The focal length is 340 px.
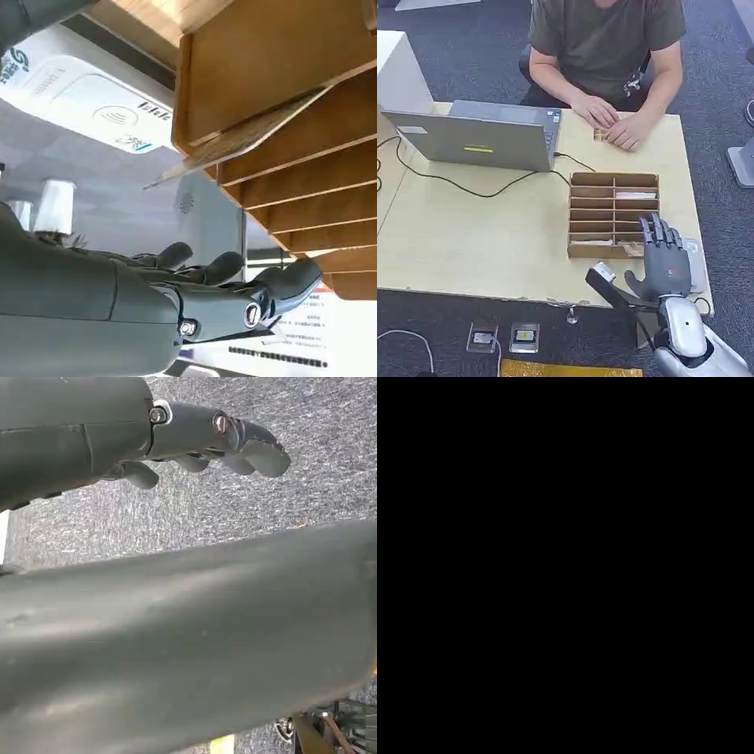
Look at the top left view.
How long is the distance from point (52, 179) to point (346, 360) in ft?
12.748

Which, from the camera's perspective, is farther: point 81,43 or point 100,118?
point 100,118

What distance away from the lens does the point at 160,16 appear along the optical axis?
182 millimetres

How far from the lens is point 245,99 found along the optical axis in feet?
0.475

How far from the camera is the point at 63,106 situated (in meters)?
0.219

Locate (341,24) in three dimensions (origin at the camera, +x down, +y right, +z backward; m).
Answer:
(-0.058, 0.053, -0.114)

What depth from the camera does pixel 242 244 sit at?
155.5cm

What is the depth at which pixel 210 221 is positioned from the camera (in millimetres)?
1337

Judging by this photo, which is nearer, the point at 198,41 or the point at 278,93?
the point at 278,93

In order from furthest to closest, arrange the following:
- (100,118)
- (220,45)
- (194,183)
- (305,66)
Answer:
1. (194,183)
2. (100,118)
3. (220,45)
4. (305,66)

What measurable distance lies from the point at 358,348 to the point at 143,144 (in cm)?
466.0

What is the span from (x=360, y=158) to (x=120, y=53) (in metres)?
0.135

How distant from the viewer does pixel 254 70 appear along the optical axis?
144mm

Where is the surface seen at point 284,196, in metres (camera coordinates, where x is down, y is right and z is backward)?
(0.004, 0.050, -0.172)

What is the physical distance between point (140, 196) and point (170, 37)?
292.1cm

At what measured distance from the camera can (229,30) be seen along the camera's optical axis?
0.165 m

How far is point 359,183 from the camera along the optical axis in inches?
5.64

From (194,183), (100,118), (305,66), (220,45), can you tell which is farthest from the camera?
(194,183)

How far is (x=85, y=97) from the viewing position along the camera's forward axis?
20.7 centimetres

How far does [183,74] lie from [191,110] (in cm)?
2.3

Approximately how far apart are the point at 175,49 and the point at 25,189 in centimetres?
320.4

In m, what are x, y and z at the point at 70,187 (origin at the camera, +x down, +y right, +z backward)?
(-0.003, -0.951, -2.844)
